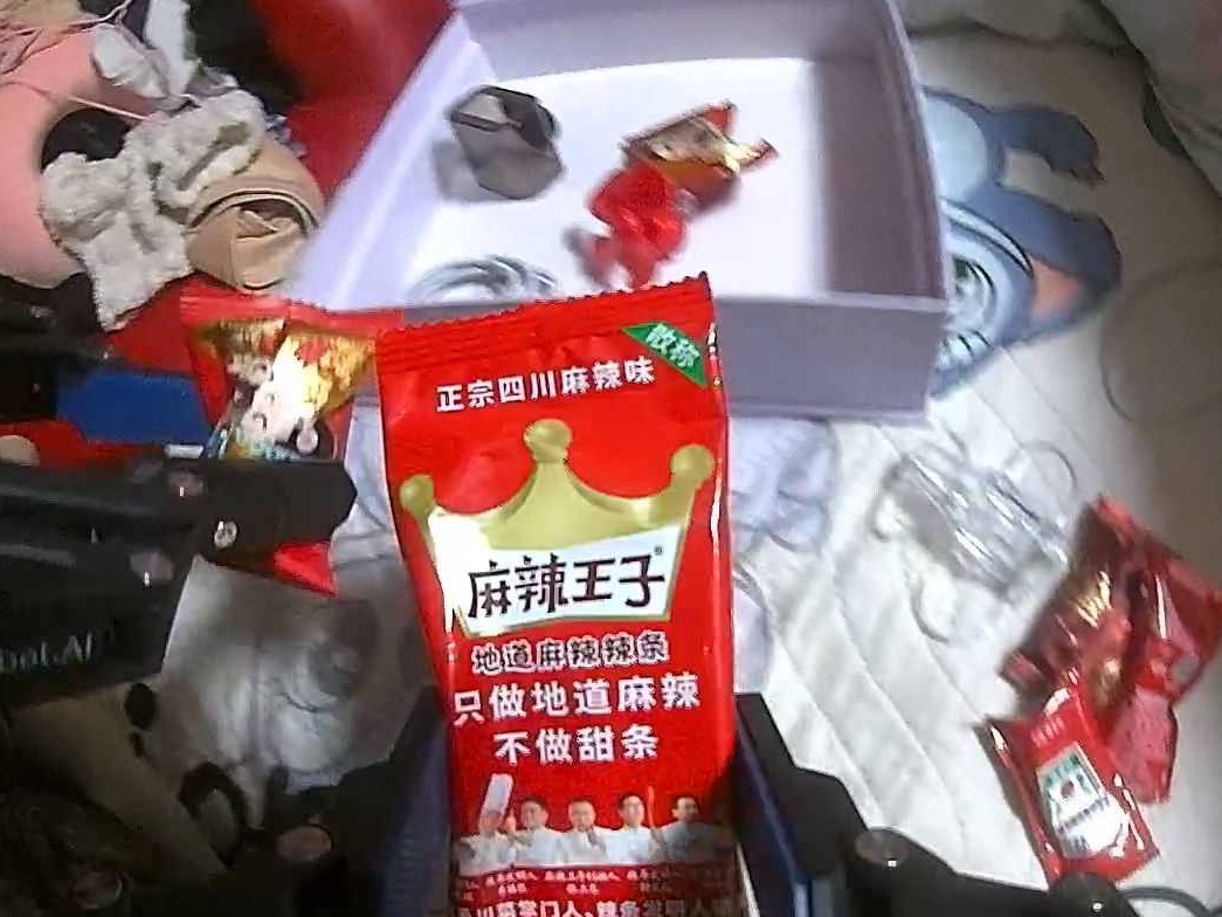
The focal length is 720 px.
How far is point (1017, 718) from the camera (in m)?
0.175
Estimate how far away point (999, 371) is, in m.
0.230
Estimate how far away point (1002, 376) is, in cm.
22.8
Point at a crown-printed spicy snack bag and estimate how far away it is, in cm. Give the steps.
Location: (575, 624)
Edge pixels: (436, 684), (733, 650)
Span in the image = sqrt((733 - 436)^2 + (684 - 650)^2) = 299 px
True span: about 4.5 cm
Depth = focal length * true span / span in the image = 720 * 4.5 / 299 = 10.8 cm
